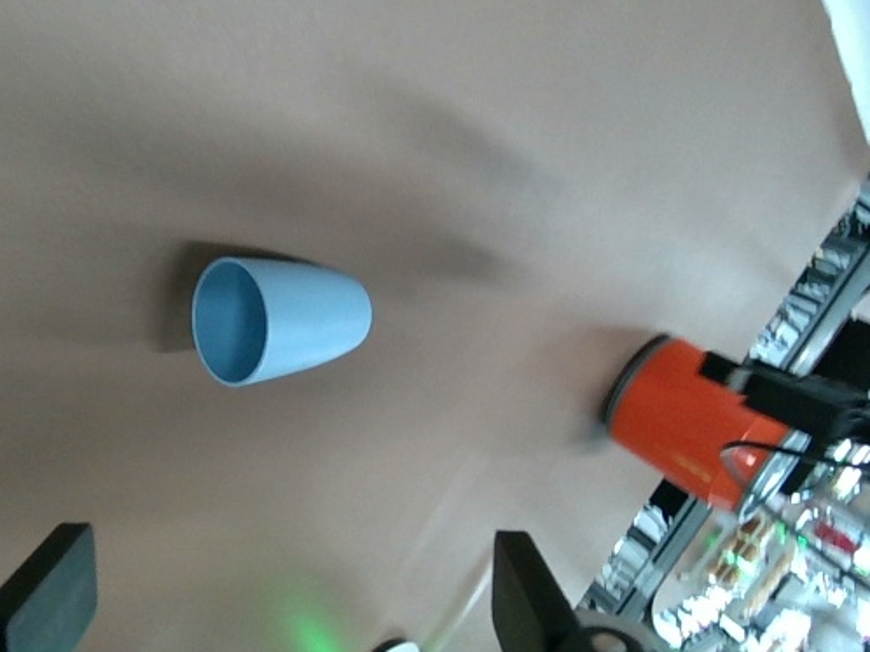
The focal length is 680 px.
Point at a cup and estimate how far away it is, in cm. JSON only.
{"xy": [271, 320], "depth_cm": 38.2}
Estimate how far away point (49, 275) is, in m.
0.364
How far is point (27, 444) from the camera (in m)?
0.405
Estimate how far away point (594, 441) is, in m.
0.998
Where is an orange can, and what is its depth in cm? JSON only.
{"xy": [671, 416], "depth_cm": 86.8}
